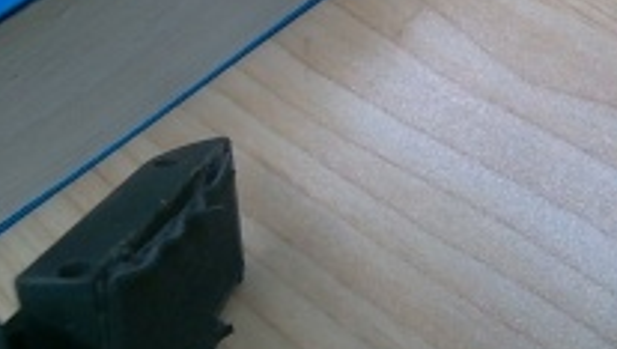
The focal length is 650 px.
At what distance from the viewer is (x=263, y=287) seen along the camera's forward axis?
0.347 feet

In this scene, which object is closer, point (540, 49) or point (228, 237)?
point (228, 237)

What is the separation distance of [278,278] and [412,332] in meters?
0.023

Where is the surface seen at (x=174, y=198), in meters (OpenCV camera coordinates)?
(-0.014, 0.002, 0.076)

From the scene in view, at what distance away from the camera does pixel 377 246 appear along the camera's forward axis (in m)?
0.105

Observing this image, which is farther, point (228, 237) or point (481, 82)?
point (481, 82)

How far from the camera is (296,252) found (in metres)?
0.107

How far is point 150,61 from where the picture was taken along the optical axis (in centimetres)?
11.1

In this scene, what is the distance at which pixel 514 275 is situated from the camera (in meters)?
0.099

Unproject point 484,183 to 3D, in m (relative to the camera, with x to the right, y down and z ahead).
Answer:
(0.030, 0.002, 0.106)

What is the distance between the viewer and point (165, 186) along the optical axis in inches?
3.07

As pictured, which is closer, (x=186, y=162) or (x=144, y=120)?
(x=186, y=162)

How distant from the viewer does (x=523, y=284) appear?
98 mm

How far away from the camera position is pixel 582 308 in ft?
0.311

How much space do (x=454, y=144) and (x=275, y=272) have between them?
36mm

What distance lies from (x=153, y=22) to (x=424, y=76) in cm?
4.7

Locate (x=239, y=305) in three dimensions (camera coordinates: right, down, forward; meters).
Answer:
(-0.010, 0.020, 0.105)

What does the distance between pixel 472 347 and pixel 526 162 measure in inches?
1.26

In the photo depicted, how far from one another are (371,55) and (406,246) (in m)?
0.038

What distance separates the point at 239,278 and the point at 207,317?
0.025m

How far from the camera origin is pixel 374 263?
10.4 cm
